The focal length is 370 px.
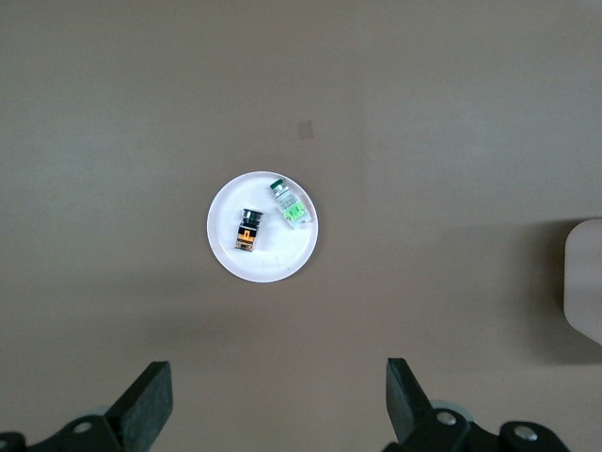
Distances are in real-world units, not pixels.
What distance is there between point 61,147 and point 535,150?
2.623 feet

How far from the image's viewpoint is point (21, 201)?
0.620m

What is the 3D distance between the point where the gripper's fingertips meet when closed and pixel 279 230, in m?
0.463

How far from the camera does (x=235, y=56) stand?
59.7cm

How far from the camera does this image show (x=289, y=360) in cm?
64.2

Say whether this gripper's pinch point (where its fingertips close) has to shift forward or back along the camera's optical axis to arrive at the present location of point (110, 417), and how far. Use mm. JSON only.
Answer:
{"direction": "back", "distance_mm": 52}

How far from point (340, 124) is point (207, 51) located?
249 mm

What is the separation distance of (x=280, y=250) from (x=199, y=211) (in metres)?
0.153

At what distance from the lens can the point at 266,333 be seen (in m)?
0.638

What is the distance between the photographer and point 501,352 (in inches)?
25.12

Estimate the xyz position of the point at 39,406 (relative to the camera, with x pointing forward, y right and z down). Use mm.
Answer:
(652, -477, 317)

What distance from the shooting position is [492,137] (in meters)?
0.606

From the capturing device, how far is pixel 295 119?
1.985 ft

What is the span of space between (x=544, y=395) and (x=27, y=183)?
976 millimetres

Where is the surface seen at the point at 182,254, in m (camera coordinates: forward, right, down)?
(0.626, -0.208, 0.042)

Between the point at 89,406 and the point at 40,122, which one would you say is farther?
the point at 89,406

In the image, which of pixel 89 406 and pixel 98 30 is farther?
pixel 89 406

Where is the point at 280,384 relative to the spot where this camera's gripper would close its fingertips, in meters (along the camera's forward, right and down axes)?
(0.481, -0.031, 0.212)

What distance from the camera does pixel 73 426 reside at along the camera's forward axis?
0.103 metres

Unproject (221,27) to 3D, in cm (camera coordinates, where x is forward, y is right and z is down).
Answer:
(59.3, -13.5, -33.1)

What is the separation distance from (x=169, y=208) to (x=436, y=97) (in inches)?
19.09

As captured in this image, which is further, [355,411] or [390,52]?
[355,411]

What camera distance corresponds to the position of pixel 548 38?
0.591 m

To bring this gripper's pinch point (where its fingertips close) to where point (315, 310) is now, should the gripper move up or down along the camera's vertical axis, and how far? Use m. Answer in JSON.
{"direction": "down", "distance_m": 0.077}

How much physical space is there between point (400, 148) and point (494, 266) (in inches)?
10.28
